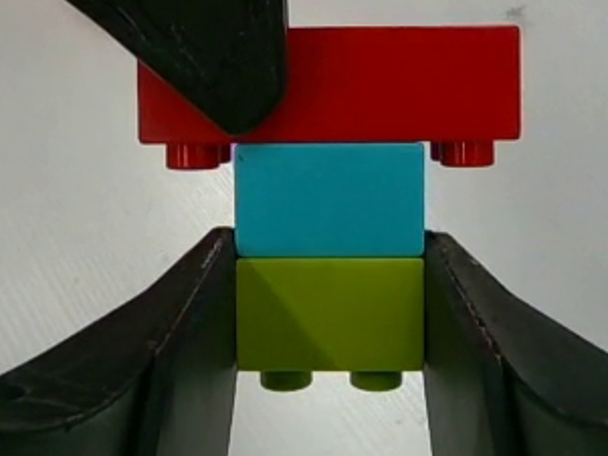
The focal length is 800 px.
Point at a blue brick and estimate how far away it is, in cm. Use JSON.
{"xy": [316, 198], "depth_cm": 13.1}
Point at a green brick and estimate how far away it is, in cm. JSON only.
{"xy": [310, 311], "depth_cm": 13.3}
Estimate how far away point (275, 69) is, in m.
0.12
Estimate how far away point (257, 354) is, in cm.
13.5
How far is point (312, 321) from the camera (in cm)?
13.3
